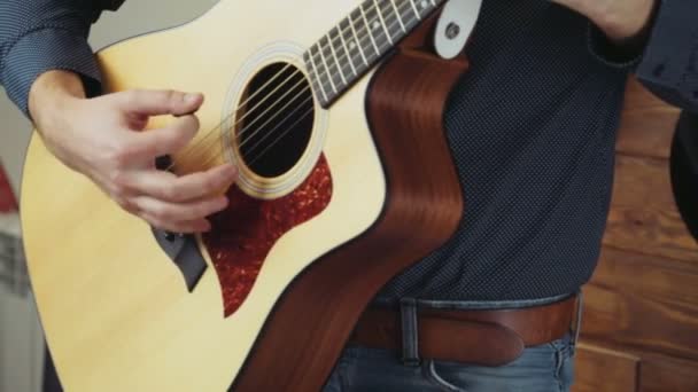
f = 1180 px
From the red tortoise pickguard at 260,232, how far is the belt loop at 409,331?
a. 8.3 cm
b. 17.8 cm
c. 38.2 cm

b

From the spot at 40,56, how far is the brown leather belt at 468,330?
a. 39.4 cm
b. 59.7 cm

b

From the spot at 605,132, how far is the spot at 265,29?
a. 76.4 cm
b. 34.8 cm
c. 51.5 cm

b

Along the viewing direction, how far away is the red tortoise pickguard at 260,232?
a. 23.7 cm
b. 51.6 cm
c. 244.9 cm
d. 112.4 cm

d

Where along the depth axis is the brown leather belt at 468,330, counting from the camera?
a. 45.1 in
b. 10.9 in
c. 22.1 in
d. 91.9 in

a

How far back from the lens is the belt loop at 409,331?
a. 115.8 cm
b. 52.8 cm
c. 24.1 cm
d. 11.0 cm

a

